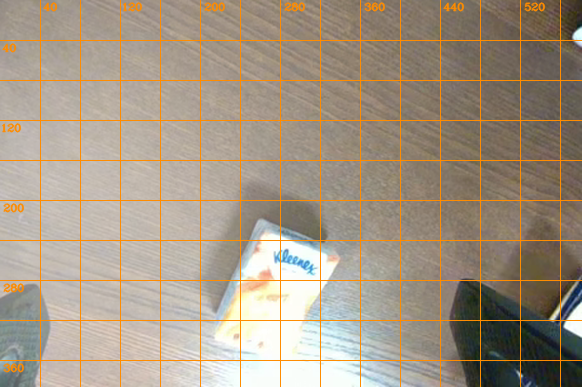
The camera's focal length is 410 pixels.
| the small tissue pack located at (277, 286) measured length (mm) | 75 |
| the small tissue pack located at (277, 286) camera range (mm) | 240 |
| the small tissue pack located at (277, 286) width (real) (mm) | 50 |
